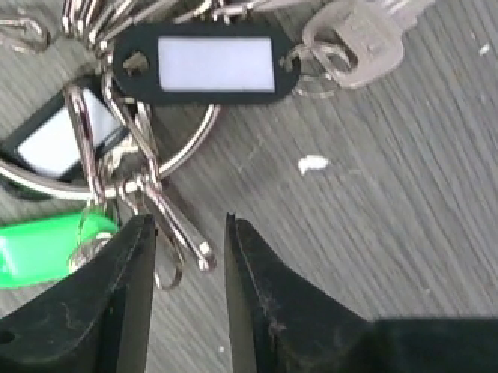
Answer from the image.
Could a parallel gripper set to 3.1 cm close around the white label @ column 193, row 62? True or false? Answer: true
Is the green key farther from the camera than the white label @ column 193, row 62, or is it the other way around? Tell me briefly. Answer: Looks like the green key.
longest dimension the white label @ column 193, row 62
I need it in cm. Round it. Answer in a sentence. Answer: I'd guess 3 cm.
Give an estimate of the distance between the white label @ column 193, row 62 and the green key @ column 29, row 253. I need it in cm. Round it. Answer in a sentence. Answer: My estimate is 8 cm.
